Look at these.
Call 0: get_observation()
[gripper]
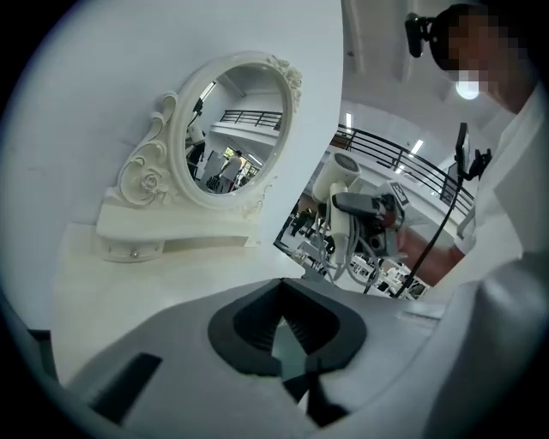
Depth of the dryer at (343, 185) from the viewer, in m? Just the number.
0.229
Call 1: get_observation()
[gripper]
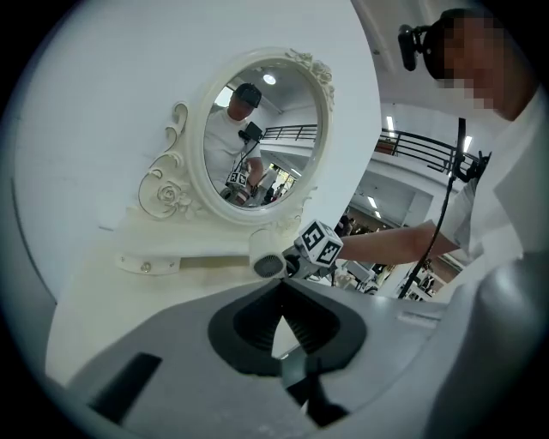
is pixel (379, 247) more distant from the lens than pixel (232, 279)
no
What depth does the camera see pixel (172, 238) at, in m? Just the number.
0.289
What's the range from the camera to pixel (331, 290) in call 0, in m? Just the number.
0.081
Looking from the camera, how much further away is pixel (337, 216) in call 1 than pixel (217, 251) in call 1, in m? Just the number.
0.666
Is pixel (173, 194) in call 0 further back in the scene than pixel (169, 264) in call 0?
yes
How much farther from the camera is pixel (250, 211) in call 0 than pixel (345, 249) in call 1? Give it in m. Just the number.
0.414
